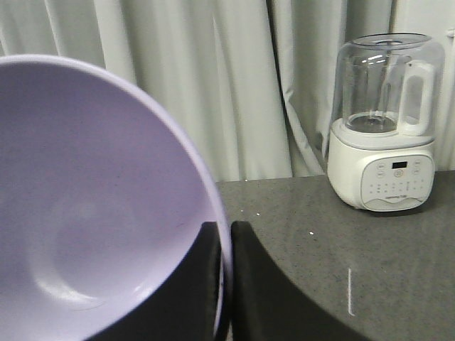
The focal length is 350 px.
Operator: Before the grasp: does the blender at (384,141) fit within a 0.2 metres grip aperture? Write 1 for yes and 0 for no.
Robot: 0
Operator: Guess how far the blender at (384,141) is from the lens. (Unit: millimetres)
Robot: About 715 millimetres from the camera.
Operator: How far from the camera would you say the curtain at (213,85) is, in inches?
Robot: Roughly 34.5 inches.
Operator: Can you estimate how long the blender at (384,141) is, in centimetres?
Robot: It's 39.8 centimetres long.
